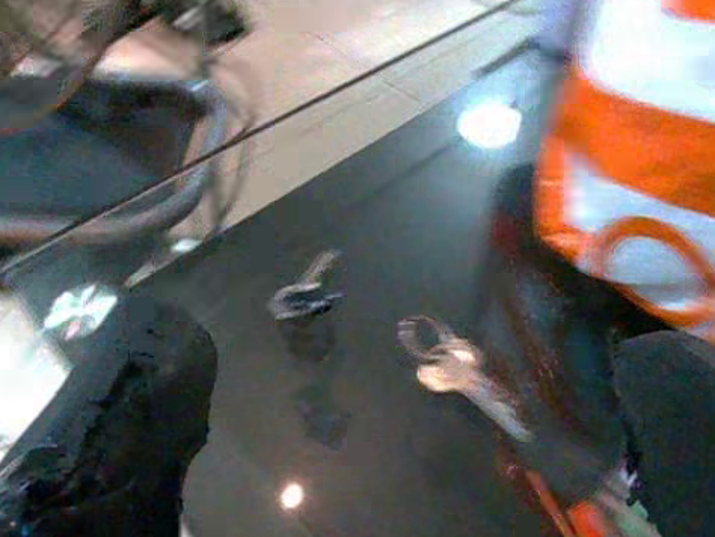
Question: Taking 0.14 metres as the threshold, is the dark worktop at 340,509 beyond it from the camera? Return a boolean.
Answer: true

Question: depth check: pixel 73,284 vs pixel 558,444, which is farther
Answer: pixel 73,284

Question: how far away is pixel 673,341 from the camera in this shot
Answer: 0.089 metres

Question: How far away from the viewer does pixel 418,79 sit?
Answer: 0.405 metres

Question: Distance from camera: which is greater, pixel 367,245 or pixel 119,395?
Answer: pixel 367,245

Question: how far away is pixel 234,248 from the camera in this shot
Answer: 0.325 metres

